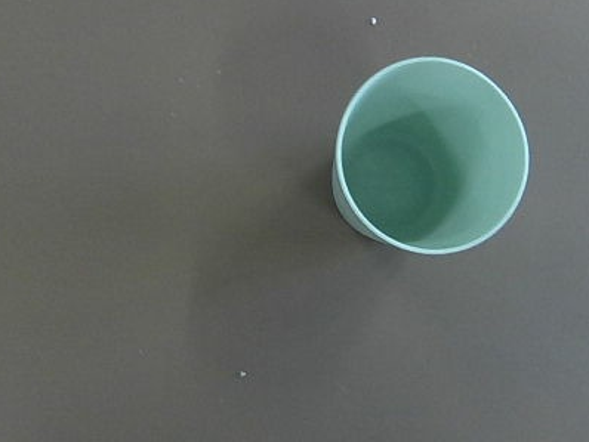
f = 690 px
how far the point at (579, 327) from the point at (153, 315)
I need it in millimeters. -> 209 millimeters
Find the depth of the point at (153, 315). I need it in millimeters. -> 325 millimeters
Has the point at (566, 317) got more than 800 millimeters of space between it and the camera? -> nope
